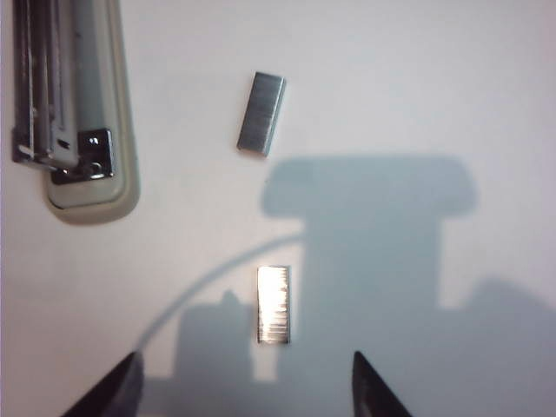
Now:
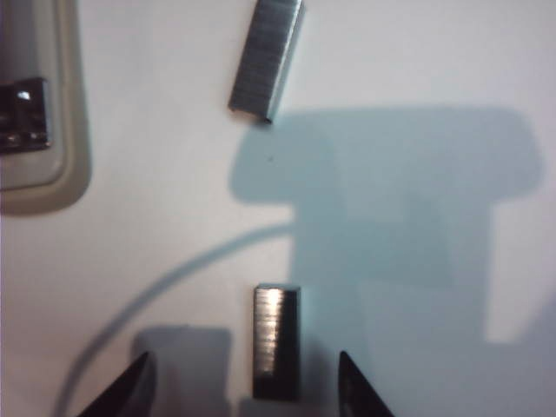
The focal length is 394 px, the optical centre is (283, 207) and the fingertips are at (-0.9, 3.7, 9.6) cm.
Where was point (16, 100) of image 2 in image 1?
[89, 144]
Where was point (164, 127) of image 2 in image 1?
[191, 161]
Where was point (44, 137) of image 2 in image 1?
[109, 170]
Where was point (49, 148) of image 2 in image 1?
[112, 177]
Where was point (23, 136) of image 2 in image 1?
[94, 169]
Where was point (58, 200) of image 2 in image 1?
[117, 213]
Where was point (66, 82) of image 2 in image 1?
[124, 131]
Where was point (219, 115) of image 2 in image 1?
[229, 152]
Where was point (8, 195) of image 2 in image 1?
[80, 210]
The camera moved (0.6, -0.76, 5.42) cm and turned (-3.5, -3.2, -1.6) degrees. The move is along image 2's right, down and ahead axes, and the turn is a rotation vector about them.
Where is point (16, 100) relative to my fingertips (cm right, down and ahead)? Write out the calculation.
Match in image 1: (89, 144)
Lens distortion: small
Corrected for the turn = (89, 144) rotated by (3.5, 3.2, 1.6) degrees = (116, 116)
Shift in x = 116 - 16 = 100 px
Pixels from centre = 116 - 283 = -167 px
Depth = (focal length × move right - pixels from centre × move ahead) / shift = (394 × 0.6 - (-167) × 5.42) / 100 = (236.4 - (-905.14)) / 100 = 1141.54 / 100 = 11.4 cm
Right of the camera = (x - centre x) × depth / focal length = (16 - 283) × 11.4 / 394 = -7.7 cm
Down from the camera = (y - centre y) × depth / focal length = (100 - 207) × 11.4 / 394 = -3.1 cm
From the fingertips = (right, down, depth) - fingertips = (-7.7, -3.1, 11.4) - (-0.9, 3.7, 9.6) = (-6.8, -6.8, 1.8) cm
Between the fingers? no
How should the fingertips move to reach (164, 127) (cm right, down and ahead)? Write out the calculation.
Match in image 1: (191, 161)
Lens distortion: small
Corrected for the turn = (191, 161) rotated by (3.5, 3.2, 1.6) degrees = (215, 135)
Shift in x = 215 - 164 = 51 px
Pixels from centre = 215 - 283 = -68 px
Depth = (focal length × move right - pixels from centre × move ahead) / shift = (394 × 0.6 - (-68) × 5.42) / 51 = (236.4 - (-368.56)) / 51 = 604.96 / 51 = 11.9 cm
Right of the camera = (x - centre x) × depth / focal length = (164 - 283) × 11.9 / 394 = -3.6 cm
Down from the camera = (y - centre y) × depth / focal length = (127 - 207) × 11.9 / 394 = -2.4 cm
From the fingertips = (right, down, depth) - fingertips = (-3.6, -2.4, 11.9) - (-0.9, 3.7, 9.6) = (-2.7, -6.1, 2.3) cm
Between the fingers? no
